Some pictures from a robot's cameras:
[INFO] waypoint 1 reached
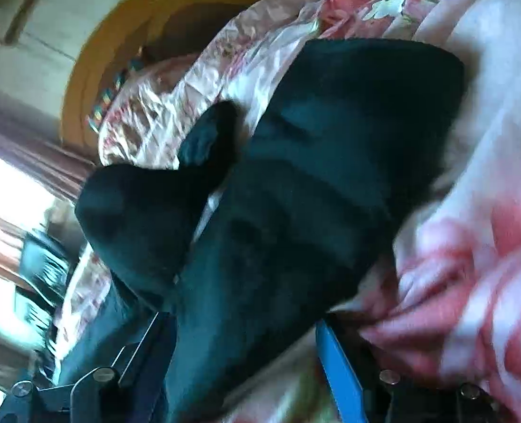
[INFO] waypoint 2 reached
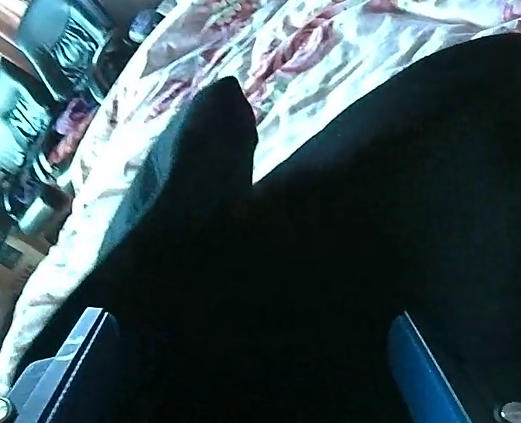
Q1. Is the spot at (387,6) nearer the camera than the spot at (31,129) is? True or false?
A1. true

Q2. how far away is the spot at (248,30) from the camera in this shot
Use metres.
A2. 0.608

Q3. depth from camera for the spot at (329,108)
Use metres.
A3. 0.356

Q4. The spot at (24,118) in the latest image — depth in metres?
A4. 2.534

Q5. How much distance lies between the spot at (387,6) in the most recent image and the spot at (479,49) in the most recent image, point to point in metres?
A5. 0.257

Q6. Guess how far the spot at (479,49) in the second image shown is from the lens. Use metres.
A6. 0.136

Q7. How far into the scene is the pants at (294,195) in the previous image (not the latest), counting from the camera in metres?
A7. 0.152

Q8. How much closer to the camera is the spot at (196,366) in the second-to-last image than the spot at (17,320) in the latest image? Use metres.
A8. 0.421

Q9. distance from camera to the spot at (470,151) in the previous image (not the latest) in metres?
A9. 0.087

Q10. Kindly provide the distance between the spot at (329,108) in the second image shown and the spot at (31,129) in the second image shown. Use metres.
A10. 2.633

